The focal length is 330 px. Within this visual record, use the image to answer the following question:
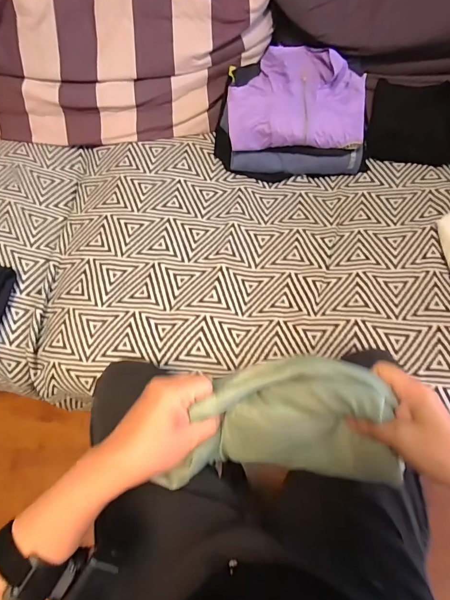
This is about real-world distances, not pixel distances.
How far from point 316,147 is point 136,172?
41.3cm

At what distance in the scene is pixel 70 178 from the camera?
824 mm

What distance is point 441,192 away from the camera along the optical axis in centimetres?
74.0

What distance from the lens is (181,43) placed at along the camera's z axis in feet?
2.436

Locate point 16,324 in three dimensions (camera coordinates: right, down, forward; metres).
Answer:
(-0.435, 0.050, 0.694)

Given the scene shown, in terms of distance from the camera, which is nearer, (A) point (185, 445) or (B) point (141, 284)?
(A) point (185, 445)

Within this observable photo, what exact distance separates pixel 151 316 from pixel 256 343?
0.700ft

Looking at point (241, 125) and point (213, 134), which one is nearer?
point (241, 125)

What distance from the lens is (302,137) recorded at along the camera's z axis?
712 mm

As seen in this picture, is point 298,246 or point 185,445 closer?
point 185,445

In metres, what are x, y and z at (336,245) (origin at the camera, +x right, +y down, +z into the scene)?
(0.238, -0.118, 0.715)

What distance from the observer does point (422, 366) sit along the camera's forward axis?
598mm

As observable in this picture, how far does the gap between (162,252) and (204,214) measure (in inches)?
5.17

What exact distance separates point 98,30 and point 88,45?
0.115 ft

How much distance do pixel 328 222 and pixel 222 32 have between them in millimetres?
486

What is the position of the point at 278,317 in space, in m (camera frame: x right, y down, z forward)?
(0.104, 0.034, 0.652)

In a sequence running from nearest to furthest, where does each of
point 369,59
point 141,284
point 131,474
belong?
point 131,474, point 141,284, point 369,59

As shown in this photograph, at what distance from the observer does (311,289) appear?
0.669 meters

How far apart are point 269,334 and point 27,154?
2.426ft

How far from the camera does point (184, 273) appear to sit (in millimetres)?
698

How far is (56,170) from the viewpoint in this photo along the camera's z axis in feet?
2.696

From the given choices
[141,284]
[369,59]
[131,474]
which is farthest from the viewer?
[369,59]

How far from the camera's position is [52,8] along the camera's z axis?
68.9 centimetres
